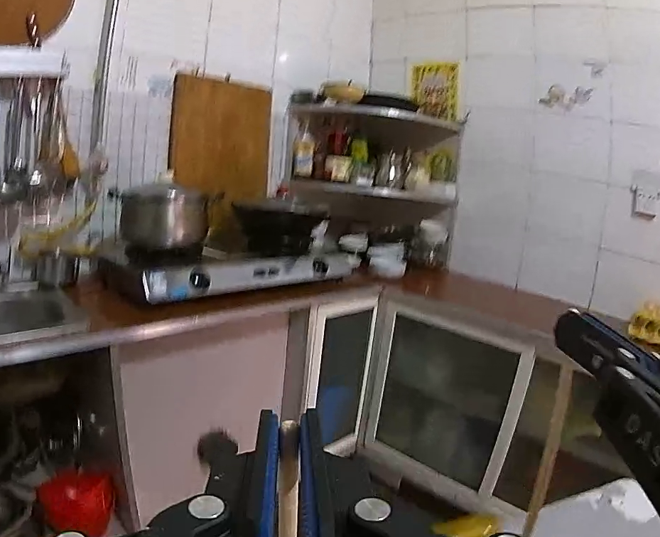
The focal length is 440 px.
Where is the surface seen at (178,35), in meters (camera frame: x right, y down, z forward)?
(-0.511, -0.845, 1.345)

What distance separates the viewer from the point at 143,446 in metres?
0.931

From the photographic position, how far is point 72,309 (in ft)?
2.906

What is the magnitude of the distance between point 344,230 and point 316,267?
0.781m

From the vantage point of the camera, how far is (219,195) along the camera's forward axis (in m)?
1.136

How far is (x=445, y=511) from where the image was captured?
4.421 ft

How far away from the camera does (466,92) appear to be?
5.848 ft

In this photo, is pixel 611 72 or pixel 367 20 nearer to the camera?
pixel 611 72

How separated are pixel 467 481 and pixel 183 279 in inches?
42.94

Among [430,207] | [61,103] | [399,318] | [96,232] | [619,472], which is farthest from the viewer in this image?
[430,207]

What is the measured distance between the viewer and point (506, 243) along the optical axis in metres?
1.732

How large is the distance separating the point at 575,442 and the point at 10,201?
68.75 inches

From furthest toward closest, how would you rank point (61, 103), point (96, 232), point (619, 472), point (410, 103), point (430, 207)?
point (430, 207), point (410, 103), point (96, 232), point (61, 103), point (619, 472)

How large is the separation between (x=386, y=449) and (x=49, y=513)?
1156 mm

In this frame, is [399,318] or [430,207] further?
[430,207]

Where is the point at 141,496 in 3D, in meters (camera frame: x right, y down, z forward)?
(-0.480, 0.581, 0.942)

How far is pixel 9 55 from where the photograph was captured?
0.901m

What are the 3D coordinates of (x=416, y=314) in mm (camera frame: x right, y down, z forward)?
(277, 141, 1379)

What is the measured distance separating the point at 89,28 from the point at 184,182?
648 mm

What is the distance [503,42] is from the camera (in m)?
1.622

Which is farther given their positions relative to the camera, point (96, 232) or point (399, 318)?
point (399, 318)

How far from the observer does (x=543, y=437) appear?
113.1 cm

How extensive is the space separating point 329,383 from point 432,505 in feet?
1.981
